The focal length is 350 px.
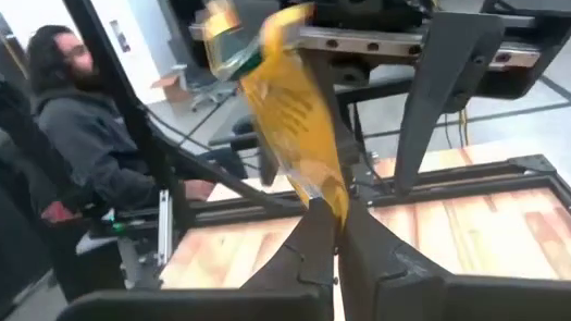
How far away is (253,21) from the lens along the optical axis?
15.3 cm

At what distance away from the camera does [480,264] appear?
0.50 metres

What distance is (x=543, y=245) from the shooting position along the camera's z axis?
49.9 cm

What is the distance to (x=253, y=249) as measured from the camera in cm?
68.3

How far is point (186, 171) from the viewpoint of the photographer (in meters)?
0.76

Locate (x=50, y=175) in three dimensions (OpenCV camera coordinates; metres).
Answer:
(-0.585, 0.038, 0.892)

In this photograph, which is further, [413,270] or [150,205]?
[150,205]

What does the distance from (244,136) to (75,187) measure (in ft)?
1.48

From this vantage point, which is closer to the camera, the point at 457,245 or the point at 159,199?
the point at 457,245

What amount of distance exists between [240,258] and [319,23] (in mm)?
566

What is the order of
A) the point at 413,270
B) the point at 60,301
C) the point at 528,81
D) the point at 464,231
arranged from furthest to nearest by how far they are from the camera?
the point at 60,301 > the point at 464,231 > the point at 528,81 > the point at 413,270

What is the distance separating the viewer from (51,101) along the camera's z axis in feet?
3.01

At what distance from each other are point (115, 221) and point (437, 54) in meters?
0.91

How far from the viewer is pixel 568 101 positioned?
243.5cm

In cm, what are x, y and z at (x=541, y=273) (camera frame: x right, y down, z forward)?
(34.5, 15.3, 46.2)

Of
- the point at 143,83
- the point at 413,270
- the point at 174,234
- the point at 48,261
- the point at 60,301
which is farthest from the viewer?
the point at 143,83

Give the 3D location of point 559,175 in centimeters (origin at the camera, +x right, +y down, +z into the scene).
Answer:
(47.3, 2.6, 58.7)

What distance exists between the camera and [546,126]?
2264 millimetres

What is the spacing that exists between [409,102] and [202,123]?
396.7cm

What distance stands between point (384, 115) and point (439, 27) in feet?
10.06

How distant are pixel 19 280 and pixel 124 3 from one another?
3.78 m

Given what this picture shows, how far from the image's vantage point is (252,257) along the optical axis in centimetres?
66.4

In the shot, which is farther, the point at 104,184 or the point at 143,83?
the point at 143,83
